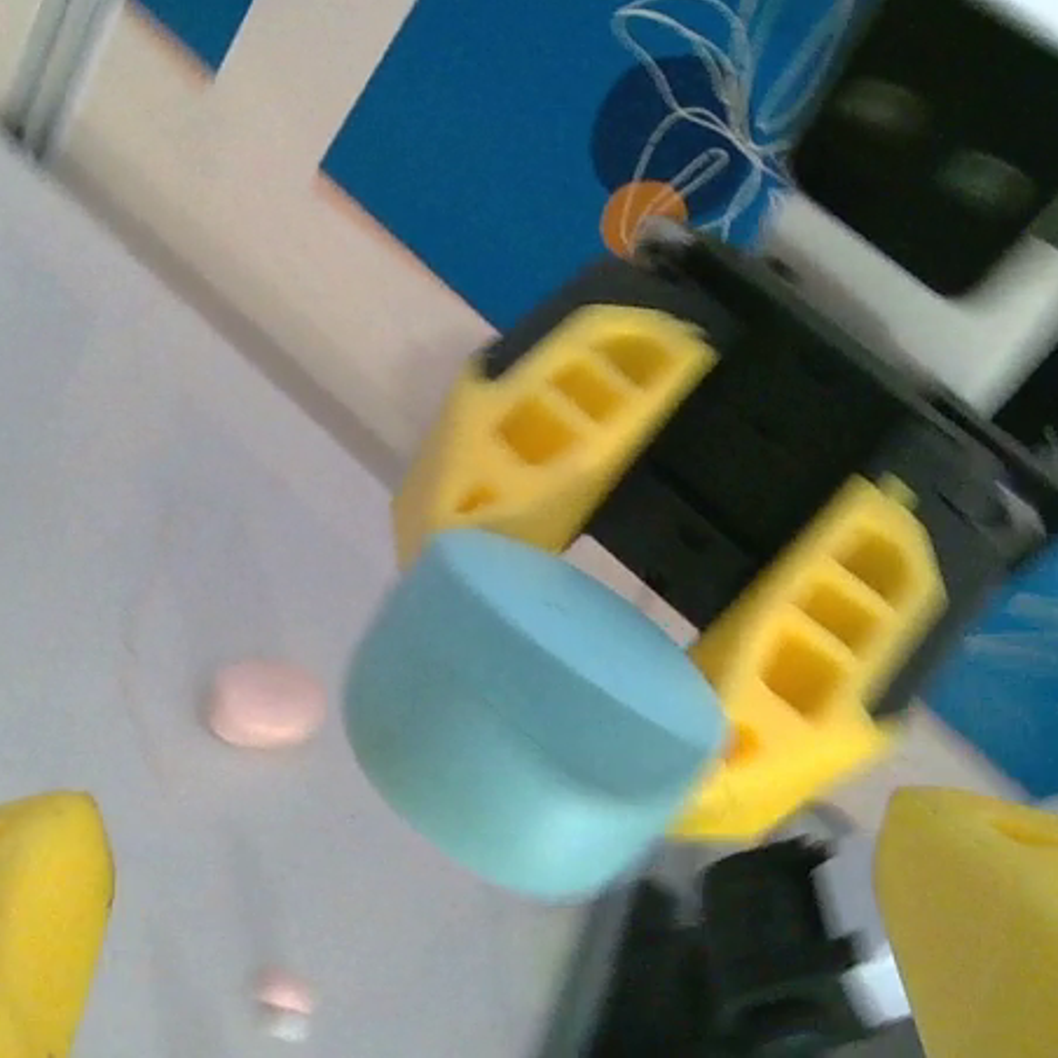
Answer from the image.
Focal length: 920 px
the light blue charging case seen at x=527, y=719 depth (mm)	85
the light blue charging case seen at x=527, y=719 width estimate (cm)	4
